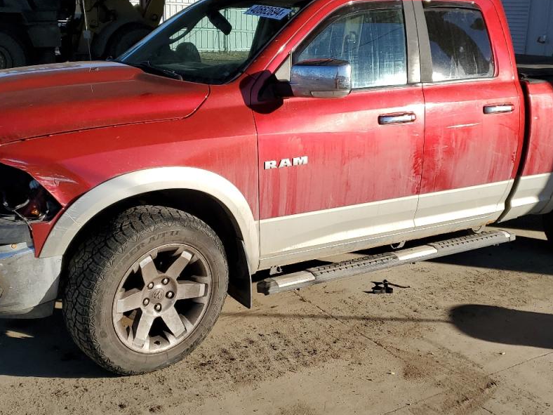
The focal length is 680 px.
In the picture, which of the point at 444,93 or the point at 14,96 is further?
the point at 444,93

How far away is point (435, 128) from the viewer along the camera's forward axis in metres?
4.22

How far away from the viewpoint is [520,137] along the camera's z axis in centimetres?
468

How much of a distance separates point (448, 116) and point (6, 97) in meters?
2.59

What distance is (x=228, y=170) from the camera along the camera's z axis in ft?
11.6

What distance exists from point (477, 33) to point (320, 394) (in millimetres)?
2676

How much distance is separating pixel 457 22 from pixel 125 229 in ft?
8.74

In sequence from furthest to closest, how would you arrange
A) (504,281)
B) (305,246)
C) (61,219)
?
(504,281) > (305,246) > (61,219)

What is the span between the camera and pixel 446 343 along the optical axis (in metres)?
4.06

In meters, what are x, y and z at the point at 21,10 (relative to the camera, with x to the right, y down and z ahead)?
(-5.21, -4.03, 13.78)

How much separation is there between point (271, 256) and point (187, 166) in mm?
824

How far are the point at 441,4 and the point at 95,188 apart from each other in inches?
103

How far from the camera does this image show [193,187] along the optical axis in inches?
135

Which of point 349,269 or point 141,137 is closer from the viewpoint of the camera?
point 141,137

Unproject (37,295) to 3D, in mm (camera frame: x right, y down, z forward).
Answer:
(-1126, 416, 3209)

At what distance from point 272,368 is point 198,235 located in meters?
0.85

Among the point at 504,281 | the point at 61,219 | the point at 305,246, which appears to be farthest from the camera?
the point at 504,281

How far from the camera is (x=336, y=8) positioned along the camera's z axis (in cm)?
396

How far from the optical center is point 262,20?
13.3ft

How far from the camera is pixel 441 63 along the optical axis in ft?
14.4

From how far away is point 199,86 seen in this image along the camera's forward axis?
3661mm

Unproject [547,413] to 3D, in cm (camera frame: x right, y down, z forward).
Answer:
(133, 101, 336)

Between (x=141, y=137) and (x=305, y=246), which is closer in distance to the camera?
(x=141, y=137)
